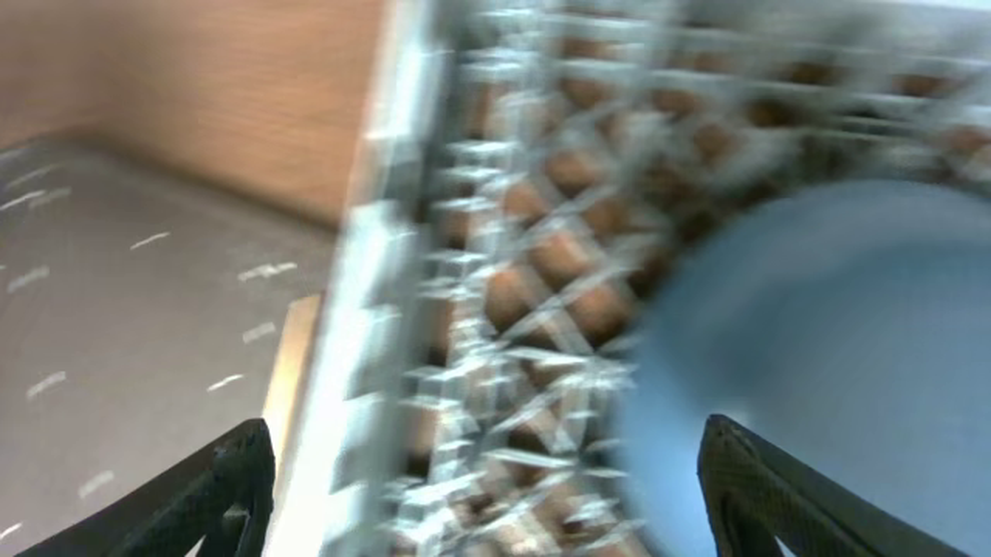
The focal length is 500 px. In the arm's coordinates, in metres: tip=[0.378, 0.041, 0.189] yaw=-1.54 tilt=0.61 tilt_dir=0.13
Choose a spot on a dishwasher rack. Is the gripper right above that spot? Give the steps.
Dishwasher rack: at (593, 124)
Spot straight below the gripper: (515, 398)
Error right in the image ≈ 0.047 m
Error up in the image ≈ 0.157 m
Image right, in the arm's axes = (cos(yaw), sin(yaw)) = (cos(-1.54), sin(-1.54)) = (0.031, -1.000)
Image up, in the arm's axes = (-sin(yaw), cos(yaw)) = (1.000, 0.031)
Move = error right × image right + error up × image up = 0.047 × (0.031, -1.000) + 0.157 × (1.000, 0.031) = (0.158, -0.042) m
New position = tip + move = (0.378, 0.041) + (0.158, -0.042) = (0.536, -0.001) m
Length of the move = √(0.158² + (-0.042)²) = 0.163 m
Lined up (within 0.02 m)? 0.163 ≥ 0.02, so no
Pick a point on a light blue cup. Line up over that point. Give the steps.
Light blue cup: at (816, 325)
Spot straight below the gripper: (515, 398)
Error right in the image ≈ 0.104 m
Error up in the image ≈ 0.031 m
Image right, in the arm's axes = (cos(yaw), sin(yaw)) = (cos(-1.54), sin(-1.54)) = (0.031, -1.000)
Image up, in the arm's axes = (-sin(yaw), cos(yaw)) = (1.000, 0.031)
Move = error right × image right + error up × image up = 0.104 × (0.031, -1.000) + 0.031 × (1.000, 0.031) = (0.034, -0.103) m
New position = tip + move = (0.378, 0.041) + (0.034, -0.103) = (0.412, -0.062) m
Length of the move = √(0.034² + (-0.103)²) = 0.108 m
Lined up already (within 0.02 m)? 0.108 ≥ 0.02, so no
